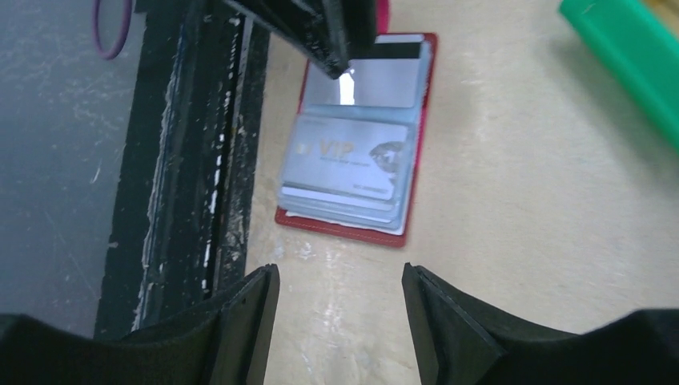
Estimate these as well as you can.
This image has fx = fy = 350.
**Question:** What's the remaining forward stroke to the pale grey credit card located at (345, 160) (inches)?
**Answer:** 4.4

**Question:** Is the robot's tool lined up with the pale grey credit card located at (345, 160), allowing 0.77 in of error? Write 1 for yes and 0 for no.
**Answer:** 0

